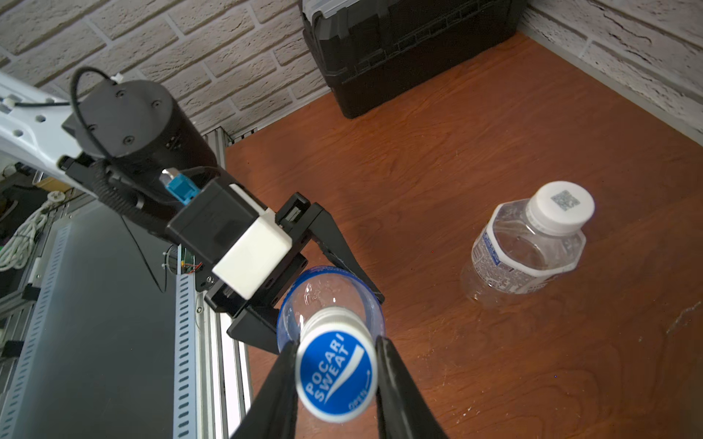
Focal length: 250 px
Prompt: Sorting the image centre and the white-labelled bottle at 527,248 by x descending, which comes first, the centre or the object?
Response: the object

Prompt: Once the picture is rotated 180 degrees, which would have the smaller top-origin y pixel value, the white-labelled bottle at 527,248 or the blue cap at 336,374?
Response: the blue cap

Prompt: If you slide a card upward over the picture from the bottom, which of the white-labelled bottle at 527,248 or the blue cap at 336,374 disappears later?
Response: the white-labelled bottle

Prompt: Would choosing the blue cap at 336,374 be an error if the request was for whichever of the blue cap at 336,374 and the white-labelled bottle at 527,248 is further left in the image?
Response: no

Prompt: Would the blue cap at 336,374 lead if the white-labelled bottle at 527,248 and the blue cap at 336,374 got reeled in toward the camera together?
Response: yes

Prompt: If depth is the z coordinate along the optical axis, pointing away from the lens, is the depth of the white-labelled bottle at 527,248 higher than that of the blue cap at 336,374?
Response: yes

